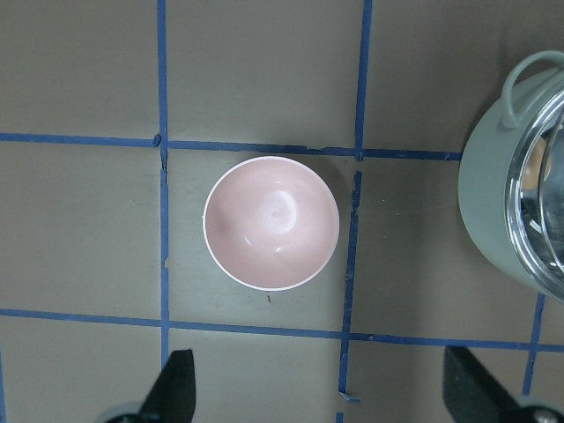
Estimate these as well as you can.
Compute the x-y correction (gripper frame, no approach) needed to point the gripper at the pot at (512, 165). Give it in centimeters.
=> 19.3 centimeters to the right / 7.8 centimeters up.
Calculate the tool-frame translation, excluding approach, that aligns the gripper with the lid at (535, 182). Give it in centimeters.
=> 22.5 centimeters to the right / 6.2 centimeters up.
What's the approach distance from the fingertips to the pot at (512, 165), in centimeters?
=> 21.5 centimeters.
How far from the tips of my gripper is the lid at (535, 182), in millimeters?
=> 329 millimeters.
